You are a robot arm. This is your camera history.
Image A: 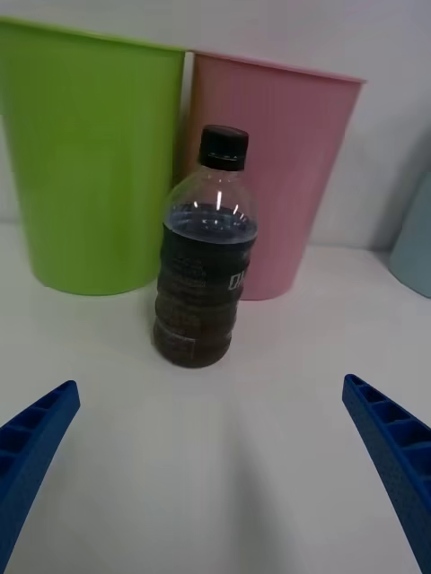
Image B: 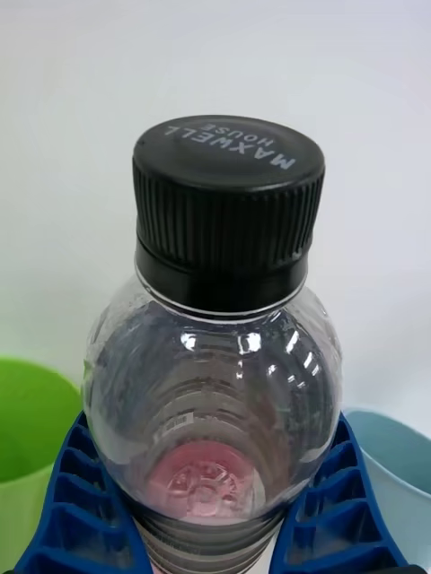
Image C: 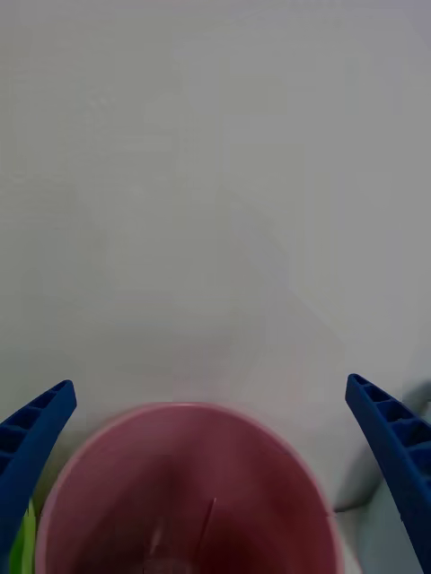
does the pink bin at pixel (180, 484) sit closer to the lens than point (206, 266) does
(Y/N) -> N
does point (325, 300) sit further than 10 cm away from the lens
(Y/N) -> Y
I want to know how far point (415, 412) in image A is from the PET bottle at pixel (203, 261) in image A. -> 21.5 cm
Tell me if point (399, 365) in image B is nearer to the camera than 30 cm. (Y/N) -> N
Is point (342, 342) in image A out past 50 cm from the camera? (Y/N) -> N
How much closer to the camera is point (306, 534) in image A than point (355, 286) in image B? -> 24.3 cm
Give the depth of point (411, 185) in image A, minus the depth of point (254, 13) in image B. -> 17.8 cm
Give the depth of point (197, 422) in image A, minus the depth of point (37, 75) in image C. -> 9.6 cm
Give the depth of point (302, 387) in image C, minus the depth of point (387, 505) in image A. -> 8.9 cm
